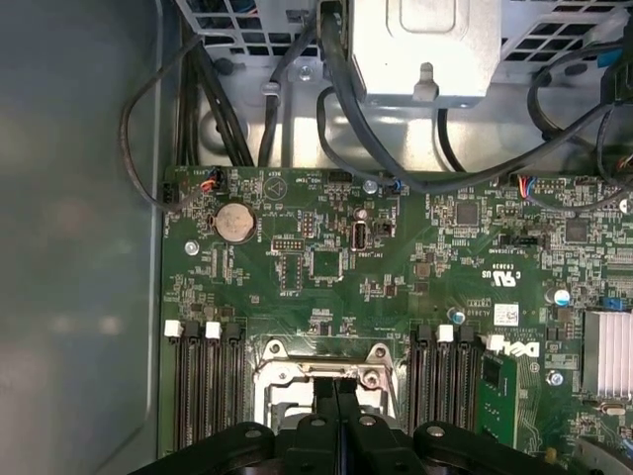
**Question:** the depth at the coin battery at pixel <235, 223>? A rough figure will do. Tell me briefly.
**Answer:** Around 20 cm.

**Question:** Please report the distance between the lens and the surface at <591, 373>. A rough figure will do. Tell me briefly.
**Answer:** Maybe 20 cm.

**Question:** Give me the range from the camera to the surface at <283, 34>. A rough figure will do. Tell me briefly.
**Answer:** Roughly 19 cm from the viewpoint.

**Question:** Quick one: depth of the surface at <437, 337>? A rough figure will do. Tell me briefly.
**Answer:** Estimated at 19 cm.

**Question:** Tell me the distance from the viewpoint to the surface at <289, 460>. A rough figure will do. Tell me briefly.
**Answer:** 9 cm, roughly.

